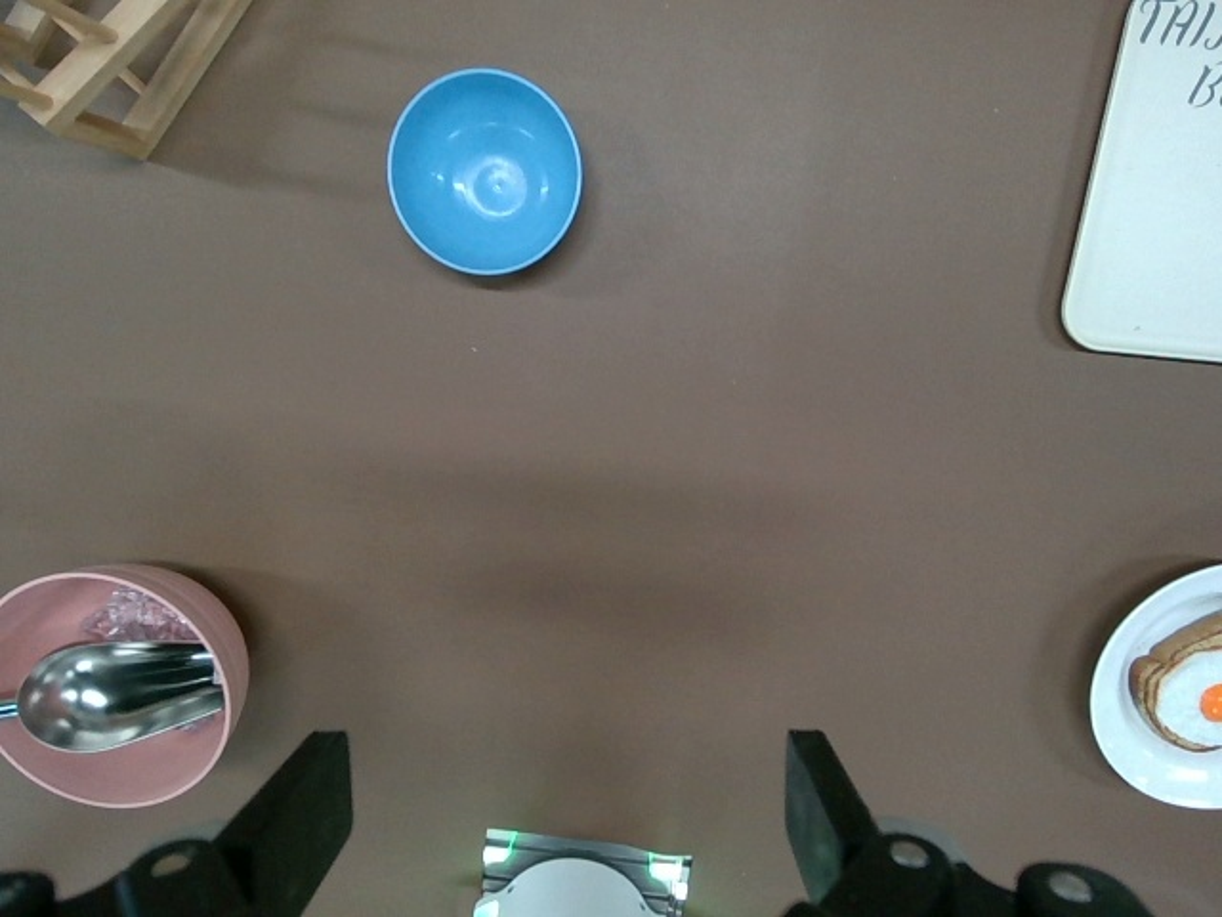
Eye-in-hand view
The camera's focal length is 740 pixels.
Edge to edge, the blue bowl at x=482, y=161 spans 13 cm.
